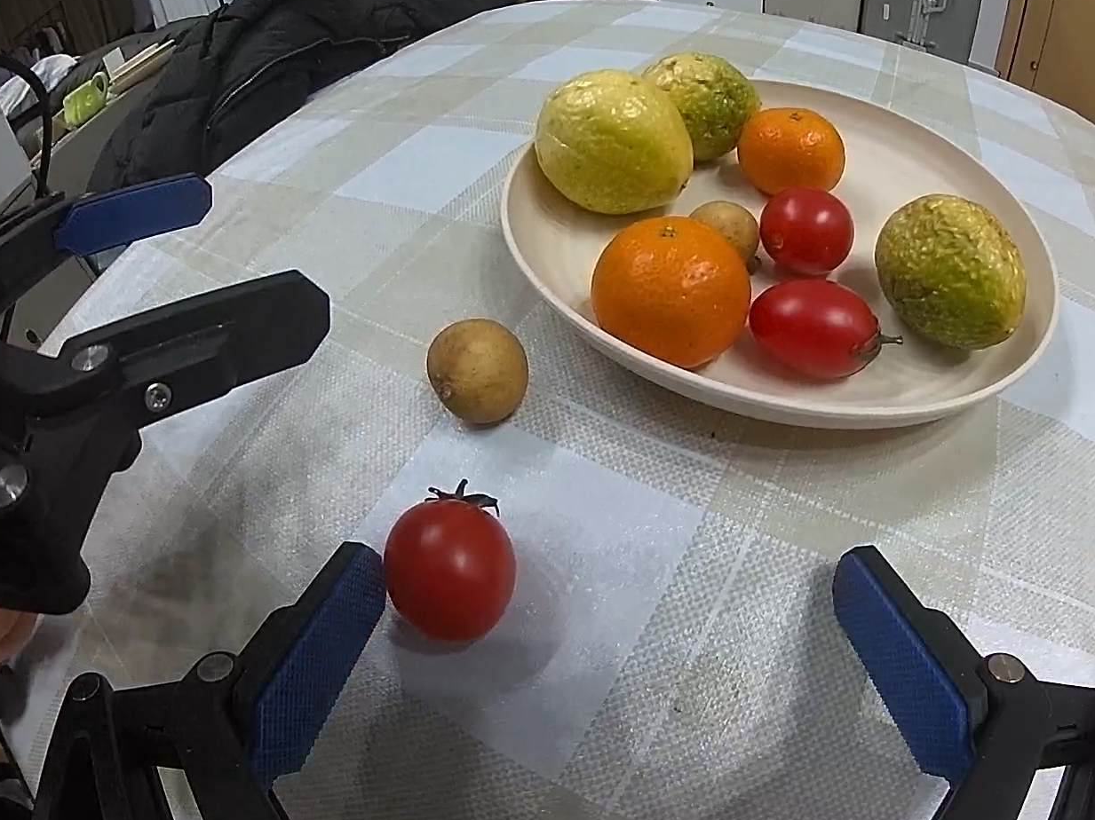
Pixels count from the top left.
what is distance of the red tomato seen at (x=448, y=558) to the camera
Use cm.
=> 10.4 cm.
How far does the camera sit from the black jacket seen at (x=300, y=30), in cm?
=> 58.2 cm.
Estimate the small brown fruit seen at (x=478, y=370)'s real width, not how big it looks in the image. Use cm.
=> 2.6 cm.
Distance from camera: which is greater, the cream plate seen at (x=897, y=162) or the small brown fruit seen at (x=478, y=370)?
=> The cream plate.
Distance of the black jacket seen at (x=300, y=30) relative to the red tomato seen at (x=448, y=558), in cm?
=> 87.7 cm.
